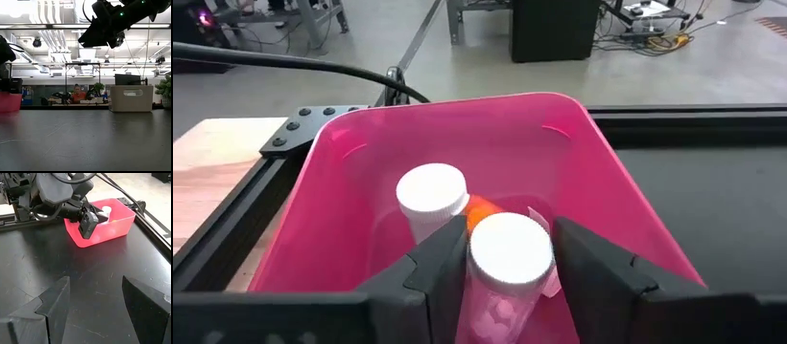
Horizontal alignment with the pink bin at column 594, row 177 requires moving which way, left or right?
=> right
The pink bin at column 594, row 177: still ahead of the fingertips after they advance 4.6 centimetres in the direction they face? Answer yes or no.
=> no
